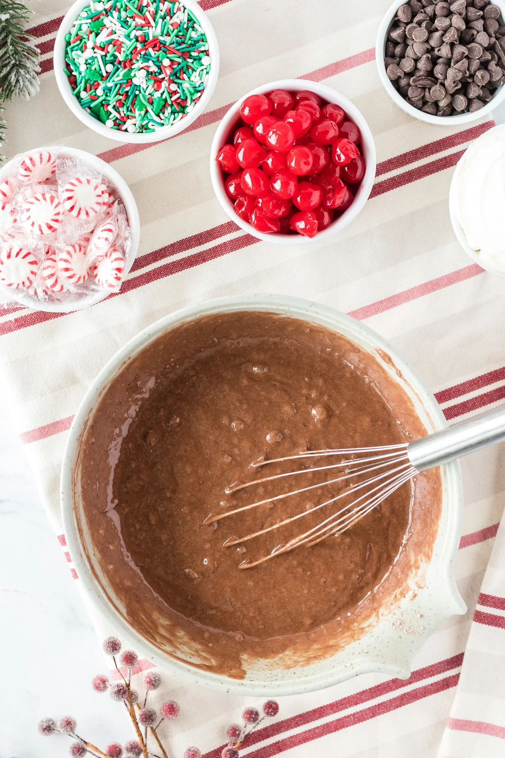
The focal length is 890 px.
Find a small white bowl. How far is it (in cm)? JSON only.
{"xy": [325, 95], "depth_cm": 53.6}
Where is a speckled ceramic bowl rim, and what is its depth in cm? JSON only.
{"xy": [445, 537], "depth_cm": 50.6}
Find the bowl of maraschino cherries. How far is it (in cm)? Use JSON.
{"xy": [292, 162], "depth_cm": 51.4}
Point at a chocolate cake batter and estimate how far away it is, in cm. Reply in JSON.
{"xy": [215, 449], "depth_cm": 54.9}
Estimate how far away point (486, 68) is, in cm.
54.2
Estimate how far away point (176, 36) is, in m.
0.54
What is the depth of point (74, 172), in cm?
53.8
